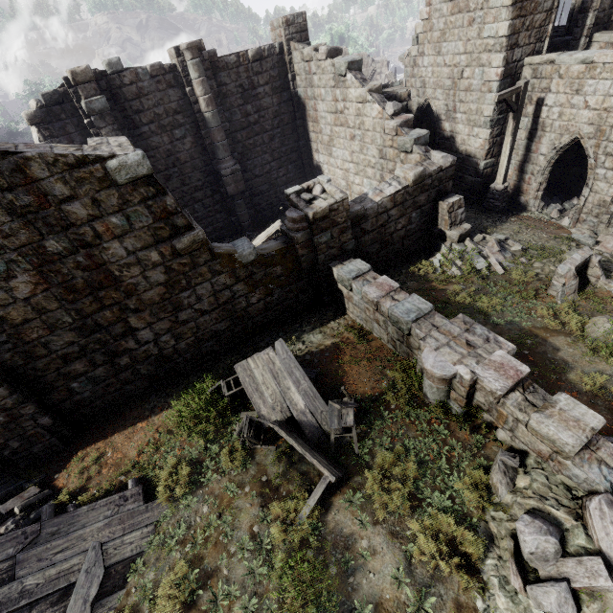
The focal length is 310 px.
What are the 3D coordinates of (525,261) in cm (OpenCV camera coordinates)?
(720, -150, 1008)

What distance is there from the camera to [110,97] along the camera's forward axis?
12148 millimetres

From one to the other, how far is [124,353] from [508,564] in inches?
351

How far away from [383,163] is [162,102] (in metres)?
9.86

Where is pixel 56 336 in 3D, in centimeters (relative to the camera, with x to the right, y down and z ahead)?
(-574, 69, 705)

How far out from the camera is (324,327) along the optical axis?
9734mm

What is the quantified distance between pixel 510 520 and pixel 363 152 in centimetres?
1296

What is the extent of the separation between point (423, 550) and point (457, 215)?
33.1 feet

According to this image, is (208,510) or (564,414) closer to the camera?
(564,414)

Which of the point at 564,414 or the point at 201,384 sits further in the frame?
the point at 201,384

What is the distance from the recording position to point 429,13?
1321 cm

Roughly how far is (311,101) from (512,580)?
1735 centimetres

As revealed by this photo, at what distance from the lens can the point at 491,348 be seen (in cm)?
609

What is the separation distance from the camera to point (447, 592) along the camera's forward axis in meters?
4.52

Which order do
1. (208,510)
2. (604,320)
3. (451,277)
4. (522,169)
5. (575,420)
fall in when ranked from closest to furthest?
(575,420)
(208,510)
(604,320)
(451,277)
(522,169)

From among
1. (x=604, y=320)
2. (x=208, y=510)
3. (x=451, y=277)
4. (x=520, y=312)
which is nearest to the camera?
(x=208, y=510)

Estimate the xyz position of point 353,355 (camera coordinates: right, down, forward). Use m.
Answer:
(1.32, 1.37, 8.52)

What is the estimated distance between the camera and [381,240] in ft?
35.2

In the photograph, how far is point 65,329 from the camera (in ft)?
23.2

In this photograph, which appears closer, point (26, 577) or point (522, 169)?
point (26, 577)

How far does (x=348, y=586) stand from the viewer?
480 centimetres

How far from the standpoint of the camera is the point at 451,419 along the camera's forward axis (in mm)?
6543

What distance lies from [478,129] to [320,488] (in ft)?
49.1
